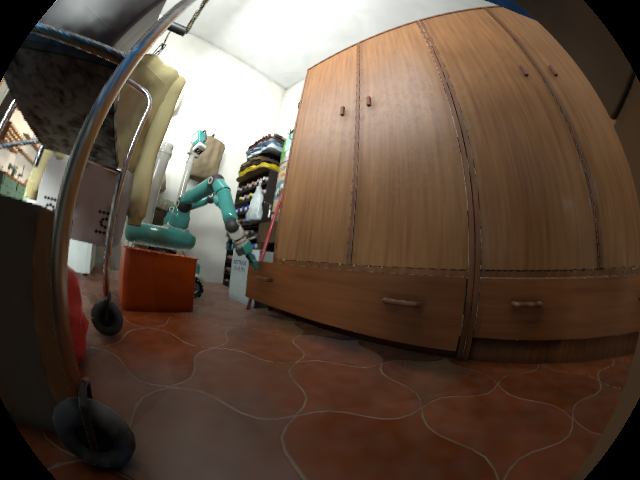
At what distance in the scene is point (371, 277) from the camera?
645 millimetres

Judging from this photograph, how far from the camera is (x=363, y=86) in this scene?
3.407ft

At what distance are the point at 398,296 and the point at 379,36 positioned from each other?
5.622 feet

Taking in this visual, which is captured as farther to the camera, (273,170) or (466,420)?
(273,170)

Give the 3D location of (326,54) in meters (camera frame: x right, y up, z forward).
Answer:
(0.085, 2.437, 2.084)

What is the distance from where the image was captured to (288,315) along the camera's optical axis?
3.702 feet

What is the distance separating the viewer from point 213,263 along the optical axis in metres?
2.105

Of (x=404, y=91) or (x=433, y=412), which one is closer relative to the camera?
(x=433, y=412)

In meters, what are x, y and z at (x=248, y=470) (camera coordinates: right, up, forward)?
(-0.092, -0.298, 0.150)

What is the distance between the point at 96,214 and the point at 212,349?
1.806 ft

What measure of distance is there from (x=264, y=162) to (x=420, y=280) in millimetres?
1713

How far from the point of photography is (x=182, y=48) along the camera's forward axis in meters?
1.497

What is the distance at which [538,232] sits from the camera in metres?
0.442

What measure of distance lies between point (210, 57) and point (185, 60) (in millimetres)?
374

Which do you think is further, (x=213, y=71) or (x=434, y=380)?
(x=213, y=71)

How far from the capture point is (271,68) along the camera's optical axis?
92.97 inches

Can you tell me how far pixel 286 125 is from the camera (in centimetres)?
255.8

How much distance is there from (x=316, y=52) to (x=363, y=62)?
164.0cm

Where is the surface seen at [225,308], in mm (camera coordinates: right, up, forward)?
(-527, -382, 1078)

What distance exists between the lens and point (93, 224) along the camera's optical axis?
1.255 feet

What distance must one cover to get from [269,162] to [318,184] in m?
0.954

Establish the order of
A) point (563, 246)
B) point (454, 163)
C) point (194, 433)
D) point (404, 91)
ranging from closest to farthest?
point (194, 433)
point (563, 246)
point (454, 163)
point (404, 91)

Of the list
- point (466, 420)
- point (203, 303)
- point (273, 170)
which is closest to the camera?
point (466, 420)
